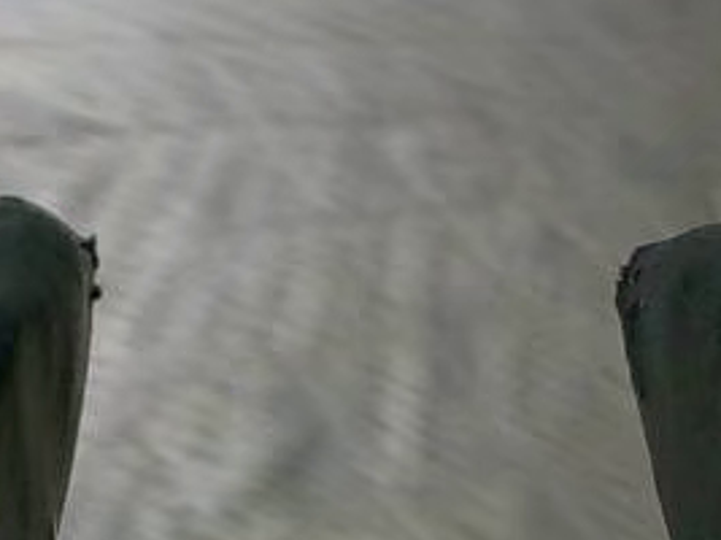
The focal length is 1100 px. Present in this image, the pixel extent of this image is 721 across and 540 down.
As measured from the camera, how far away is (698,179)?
2.960ft

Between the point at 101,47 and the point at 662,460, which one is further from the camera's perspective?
the point at 101,47

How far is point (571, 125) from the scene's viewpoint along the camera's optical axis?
88.9 cm

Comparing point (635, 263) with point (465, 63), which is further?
point (465, 63)

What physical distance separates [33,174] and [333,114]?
0.780ft

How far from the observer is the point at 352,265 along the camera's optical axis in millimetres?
654

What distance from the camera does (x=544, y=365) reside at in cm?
65.9

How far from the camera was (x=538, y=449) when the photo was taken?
606 millimetres

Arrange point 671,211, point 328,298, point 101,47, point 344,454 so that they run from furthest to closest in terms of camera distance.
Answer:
1. point 671,211
2. point 101,47
3. point 328,298
4. point 344,454

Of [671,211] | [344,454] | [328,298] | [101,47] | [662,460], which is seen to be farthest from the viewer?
[671,211]

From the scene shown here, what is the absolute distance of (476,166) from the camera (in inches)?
31.02

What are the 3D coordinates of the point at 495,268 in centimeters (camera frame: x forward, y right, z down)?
(70.8, 8.5, -0.1)

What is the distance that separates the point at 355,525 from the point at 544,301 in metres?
0.241

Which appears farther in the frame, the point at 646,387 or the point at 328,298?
the point at 328,298

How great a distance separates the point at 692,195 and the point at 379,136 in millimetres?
273

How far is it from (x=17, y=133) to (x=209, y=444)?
0.231 meters

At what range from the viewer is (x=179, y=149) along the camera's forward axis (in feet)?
2.199

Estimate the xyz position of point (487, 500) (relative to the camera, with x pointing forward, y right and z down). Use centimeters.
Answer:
(56.4, 6.3, 11.6)

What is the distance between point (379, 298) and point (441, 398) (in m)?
0.073

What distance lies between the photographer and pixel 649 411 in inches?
4.10

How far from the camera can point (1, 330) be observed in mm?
71

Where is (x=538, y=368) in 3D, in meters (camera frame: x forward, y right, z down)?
(0.655, 0.103, 0.058)
